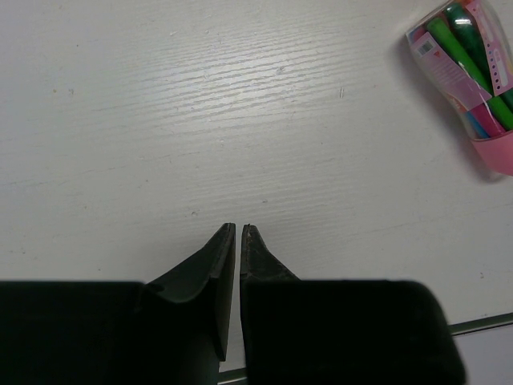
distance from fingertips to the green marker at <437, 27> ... 0.179 meters
